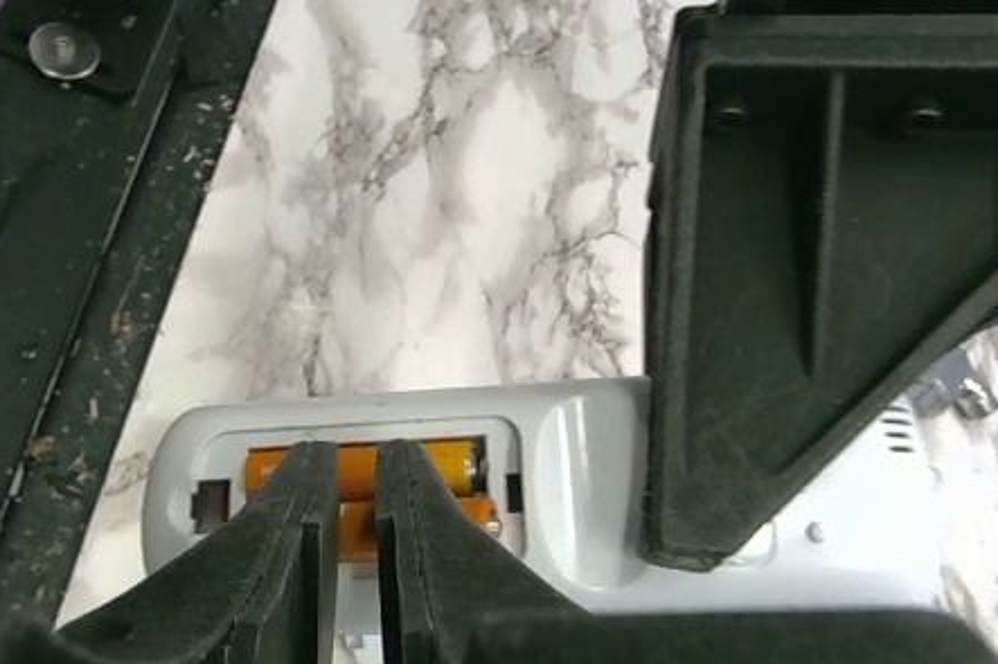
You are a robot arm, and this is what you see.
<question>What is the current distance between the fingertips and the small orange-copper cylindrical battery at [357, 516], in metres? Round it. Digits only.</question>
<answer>0.01</answer>
